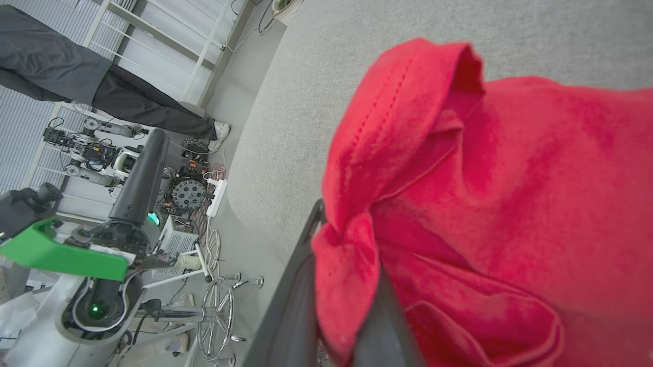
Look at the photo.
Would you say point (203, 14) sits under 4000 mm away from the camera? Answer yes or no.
yes

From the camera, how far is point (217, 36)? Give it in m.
2.454 m

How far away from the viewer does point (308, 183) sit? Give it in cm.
28.1 cm

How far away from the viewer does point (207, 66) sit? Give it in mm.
2537 mm

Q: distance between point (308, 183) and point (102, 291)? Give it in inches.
8.2 in

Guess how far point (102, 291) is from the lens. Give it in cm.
20.5 cm

